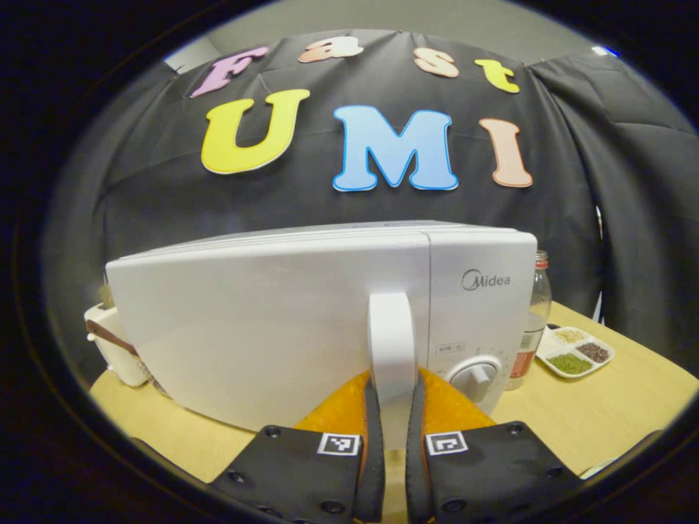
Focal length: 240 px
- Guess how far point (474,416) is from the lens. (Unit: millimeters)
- around 71 millimeters
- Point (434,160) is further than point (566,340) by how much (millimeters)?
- around 259 millimeters
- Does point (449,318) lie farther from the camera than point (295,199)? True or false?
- false
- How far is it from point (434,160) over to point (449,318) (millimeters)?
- around 565 millimeters
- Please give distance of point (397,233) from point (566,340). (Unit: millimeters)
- around 461 millimeters
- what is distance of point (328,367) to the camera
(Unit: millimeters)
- around 137 millimeters
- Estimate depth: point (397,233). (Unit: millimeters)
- around 126 millimeters
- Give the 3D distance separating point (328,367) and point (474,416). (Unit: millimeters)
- around 95 millimeters
